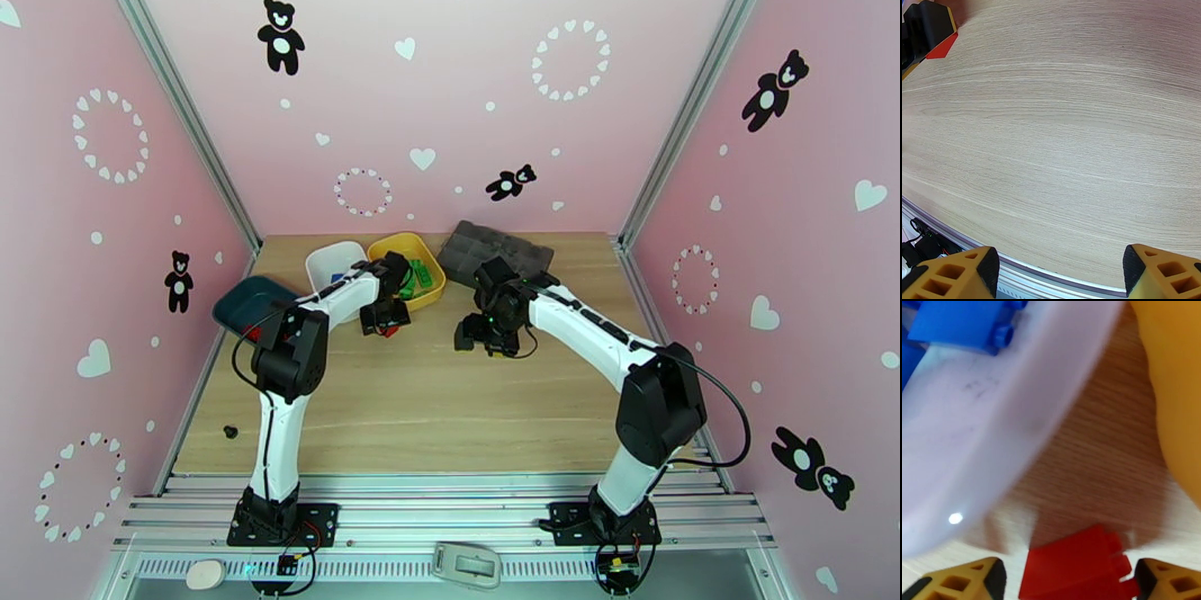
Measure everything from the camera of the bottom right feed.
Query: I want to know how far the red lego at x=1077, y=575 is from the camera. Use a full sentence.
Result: From the look of it, the red lego at x=1077, y=575 is 7.0 cm from the camera.
